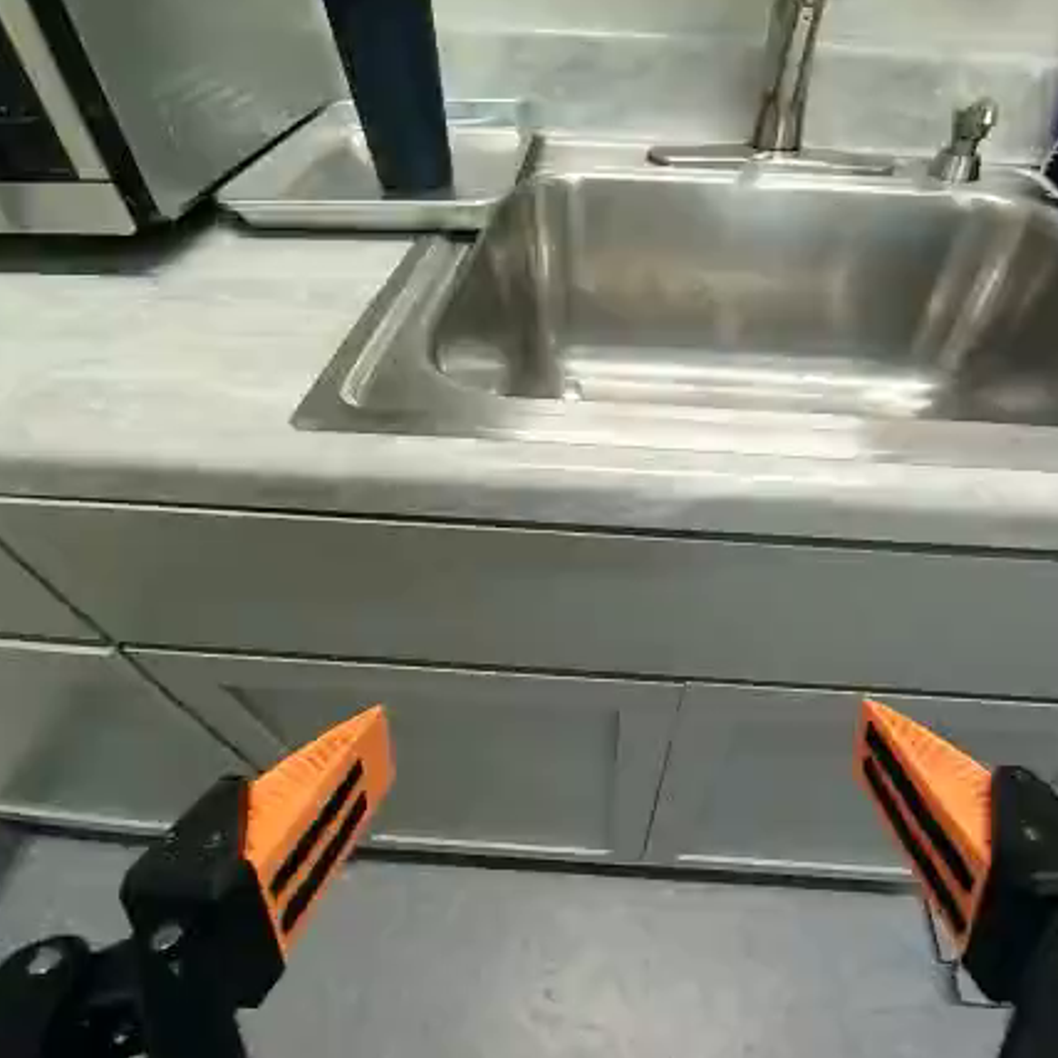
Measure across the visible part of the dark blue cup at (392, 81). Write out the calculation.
Actual size ≈ 7.5 cm
Opposite edges: (349, 87), (440, 75)
Apparent size = √((440 - 349)² + (87 - 75)²) = 92 px
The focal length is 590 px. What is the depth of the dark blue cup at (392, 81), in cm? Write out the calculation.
Distance = focal length × actual size / apparent size = 590 × 7.5 / 92 = 48.1 cm
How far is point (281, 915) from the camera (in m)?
0.125
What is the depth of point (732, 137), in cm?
67.1
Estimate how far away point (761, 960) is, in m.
0.883
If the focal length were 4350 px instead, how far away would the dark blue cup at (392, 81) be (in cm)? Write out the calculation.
Distance = focal length × actual size / apparent size = 4350 × 7.5 / 92 = 354.6 cm
